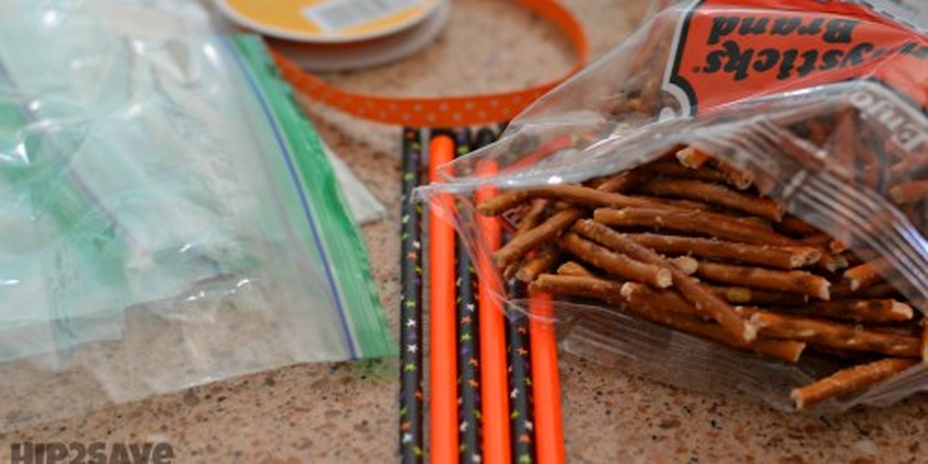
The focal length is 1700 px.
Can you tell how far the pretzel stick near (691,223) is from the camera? 46.8 centimetres
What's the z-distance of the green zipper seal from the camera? 51.9 centimetres
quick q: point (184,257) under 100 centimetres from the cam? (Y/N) Y
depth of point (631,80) 51.4 centimetres
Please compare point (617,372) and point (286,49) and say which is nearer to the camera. Point (617,372)
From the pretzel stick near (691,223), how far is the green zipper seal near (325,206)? 11.6 centimetres
